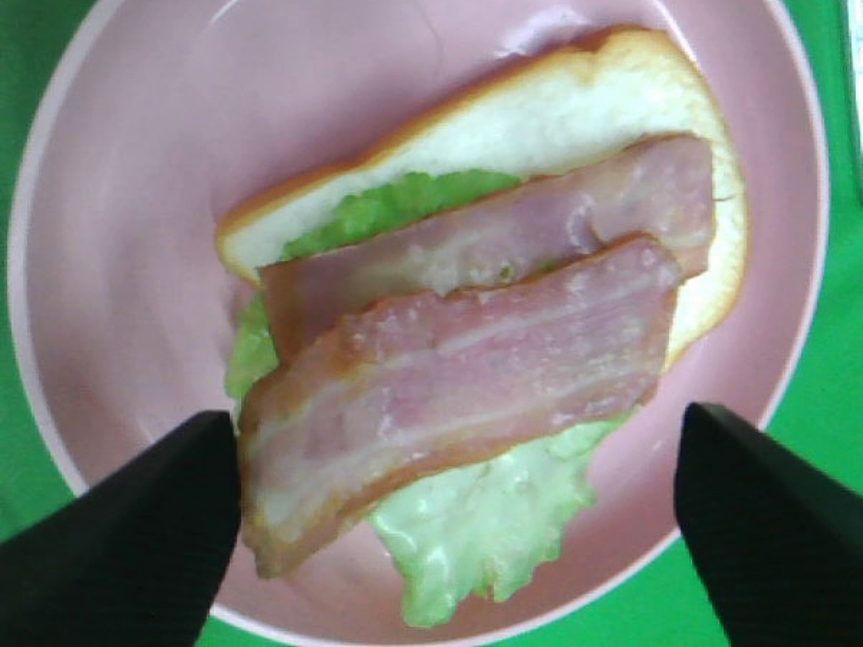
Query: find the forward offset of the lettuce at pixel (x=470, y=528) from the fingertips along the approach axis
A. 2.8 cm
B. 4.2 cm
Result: B
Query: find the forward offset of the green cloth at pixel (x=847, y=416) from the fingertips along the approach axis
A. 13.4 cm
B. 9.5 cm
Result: A
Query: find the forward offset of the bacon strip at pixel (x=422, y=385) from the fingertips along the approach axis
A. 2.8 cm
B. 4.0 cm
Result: B
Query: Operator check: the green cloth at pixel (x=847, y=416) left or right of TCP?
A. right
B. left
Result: A
